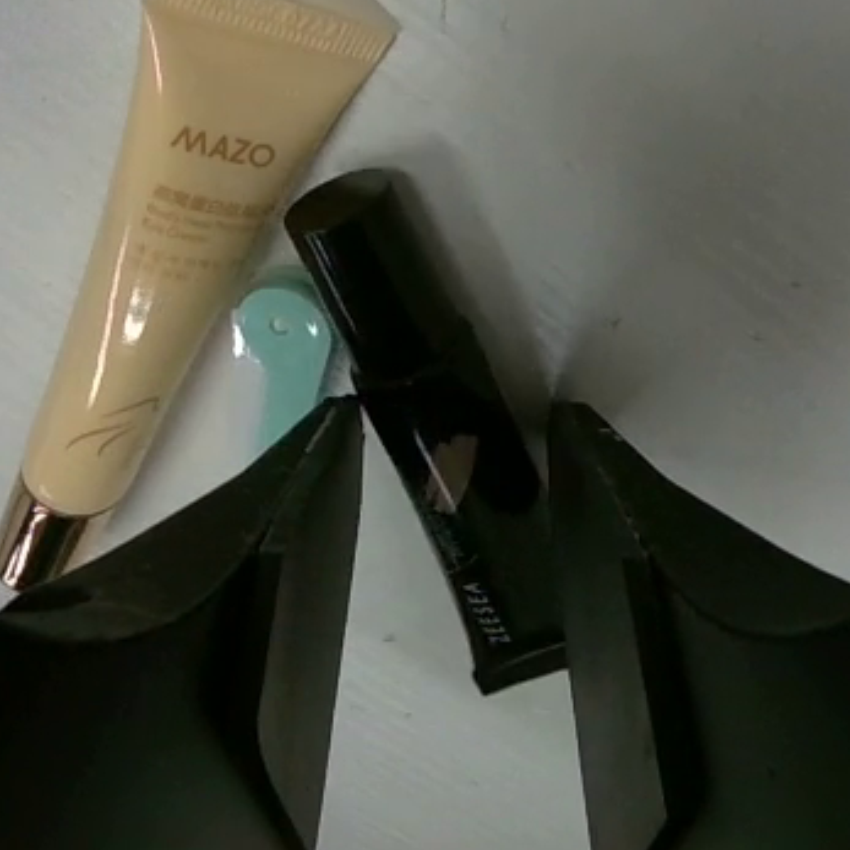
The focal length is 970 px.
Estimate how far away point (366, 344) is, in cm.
12.8
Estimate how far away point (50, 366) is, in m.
0.166
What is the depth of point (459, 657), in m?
0.186
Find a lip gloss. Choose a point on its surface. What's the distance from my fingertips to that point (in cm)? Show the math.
Where the fingertips would meet: at (452, 420), depth ~ 14.9 cm
Lip gloss: at (425, 385), depth ~ 13.0 cm
Ahead = object depth - fingertip depth = 13.0 - 14.9 = -1.9 cm
Right of the fingertips ~ -0.4 cm
Down from the fingertips ~ -0.7 cm
Total distance = sqrt(ahead**2 + right**2 + down**2) = sqrt((-1.9)**2 + (-0.4)**2 + (-0.7)**2) = 2.1 cm
